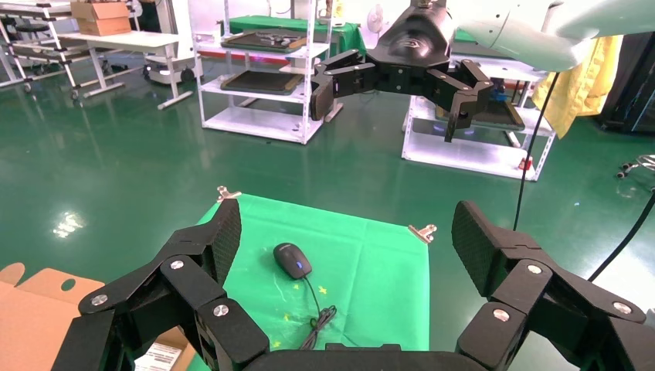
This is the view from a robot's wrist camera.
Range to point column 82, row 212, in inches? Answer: Somewhere near 75.1 in.
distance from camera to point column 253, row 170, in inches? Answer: It's about 93.2 in away.
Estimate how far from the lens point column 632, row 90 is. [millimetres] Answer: Approximately 3018 mm.
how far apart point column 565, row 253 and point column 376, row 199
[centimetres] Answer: It comes to 106.0 cm.
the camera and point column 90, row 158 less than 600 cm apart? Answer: yes
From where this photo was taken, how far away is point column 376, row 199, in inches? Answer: The camera is 84.6 in from point column 376, row 199.
